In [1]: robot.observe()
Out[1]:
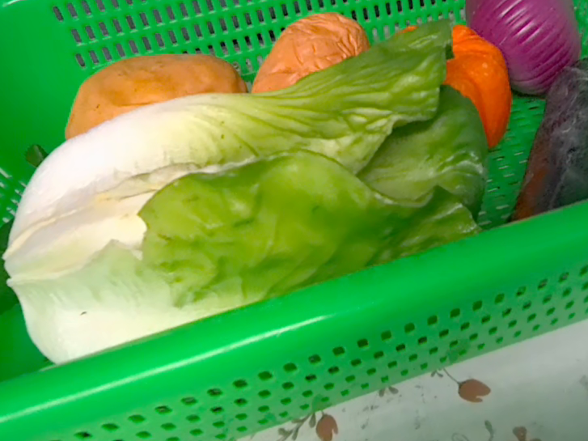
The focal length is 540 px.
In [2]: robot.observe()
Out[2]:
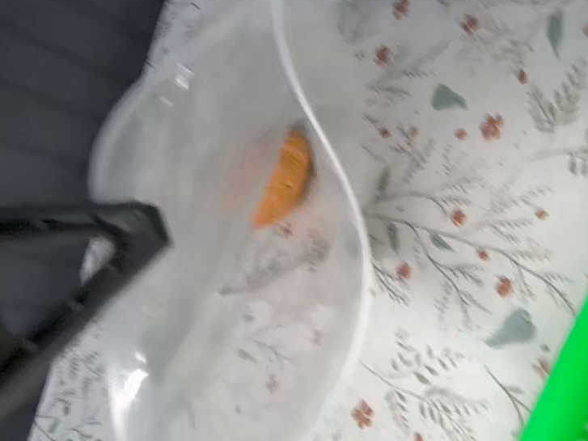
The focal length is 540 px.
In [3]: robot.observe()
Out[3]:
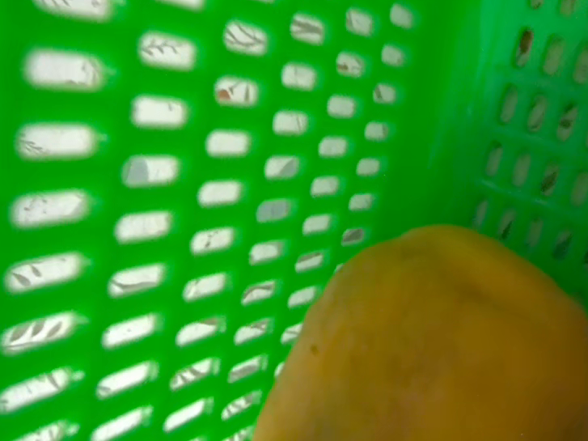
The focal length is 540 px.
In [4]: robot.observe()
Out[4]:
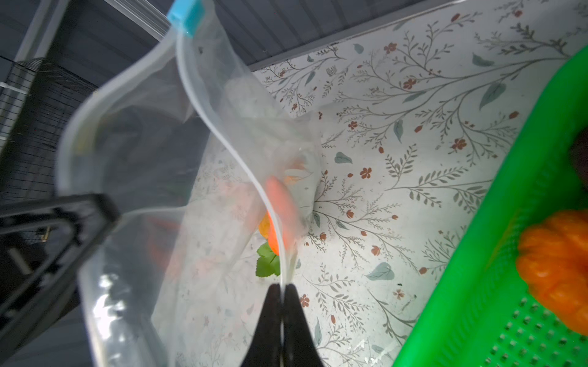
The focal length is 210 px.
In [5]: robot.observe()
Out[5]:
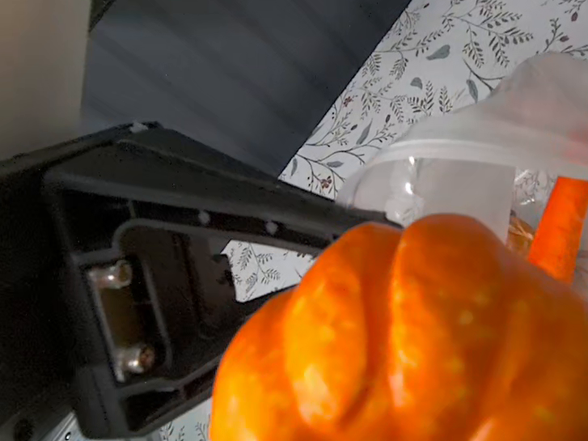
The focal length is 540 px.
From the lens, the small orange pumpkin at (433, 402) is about 7.1 centimetres away.
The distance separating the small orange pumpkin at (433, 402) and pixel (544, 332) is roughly 1.9 centimetres.
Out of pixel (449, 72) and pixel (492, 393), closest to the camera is pixel (492, 393).
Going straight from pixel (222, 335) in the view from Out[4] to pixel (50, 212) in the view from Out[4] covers 39.1 centimetres.
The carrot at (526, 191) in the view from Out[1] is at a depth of 21.6 centimetres.
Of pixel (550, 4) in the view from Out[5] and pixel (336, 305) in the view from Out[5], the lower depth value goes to pixel (336, 305) in the view from Out[5].
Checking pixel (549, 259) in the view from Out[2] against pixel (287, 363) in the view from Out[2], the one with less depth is pixel (549, 259) in the view from Out[2].
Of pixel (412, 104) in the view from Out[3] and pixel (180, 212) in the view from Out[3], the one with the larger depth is pixel (412, 104) in the view from Out[3].
